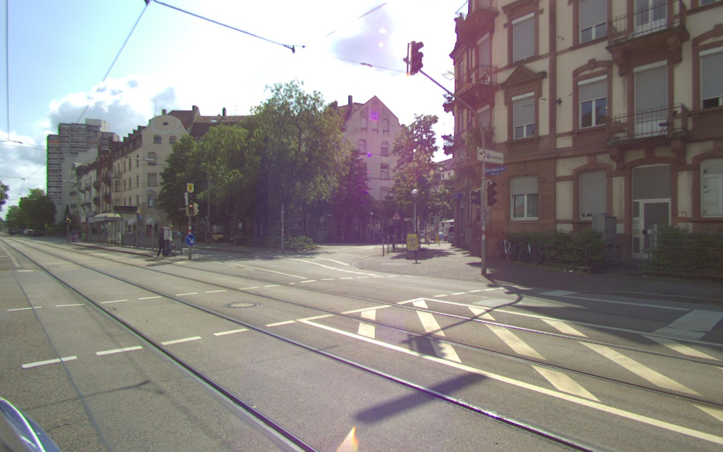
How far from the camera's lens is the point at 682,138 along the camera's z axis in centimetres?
1439

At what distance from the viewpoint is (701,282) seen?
1072 centimetres

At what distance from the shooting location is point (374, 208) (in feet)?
179

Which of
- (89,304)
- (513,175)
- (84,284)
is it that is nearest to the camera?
(89,304)

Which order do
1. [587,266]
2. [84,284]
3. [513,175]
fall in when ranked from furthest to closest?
1. [513,175]
2. [587,266]
3. [84,284]

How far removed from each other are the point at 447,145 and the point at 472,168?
535 inches

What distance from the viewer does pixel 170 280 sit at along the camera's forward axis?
39.7ft

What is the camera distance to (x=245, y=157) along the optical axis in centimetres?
3415

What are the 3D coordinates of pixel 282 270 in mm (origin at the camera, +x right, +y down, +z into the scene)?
(-2829, 1565, 14726)

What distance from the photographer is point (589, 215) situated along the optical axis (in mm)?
17570

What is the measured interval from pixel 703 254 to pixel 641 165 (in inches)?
237

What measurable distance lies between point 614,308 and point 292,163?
26.6m

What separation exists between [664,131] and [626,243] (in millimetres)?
4300

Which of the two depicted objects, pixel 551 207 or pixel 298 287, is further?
pixel 551 207

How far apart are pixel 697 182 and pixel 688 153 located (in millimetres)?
1075

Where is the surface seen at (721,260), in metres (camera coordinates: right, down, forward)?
(9.49, 0.89, 10.91)

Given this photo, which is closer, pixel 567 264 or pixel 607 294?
pixel 607 294

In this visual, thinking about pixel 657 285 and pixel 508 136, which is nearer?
pixel 657 285

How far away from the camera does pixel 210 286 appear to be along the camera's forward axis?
10728mm

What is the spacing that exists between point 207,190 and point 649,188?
117ft

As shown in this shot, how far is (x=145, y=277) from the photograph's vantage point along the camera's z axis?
13.0 m

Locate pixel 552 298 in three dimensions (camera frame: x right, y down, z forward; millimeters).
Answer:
(4054, 1505, 8765)

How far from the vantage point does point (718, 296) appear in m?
8.69
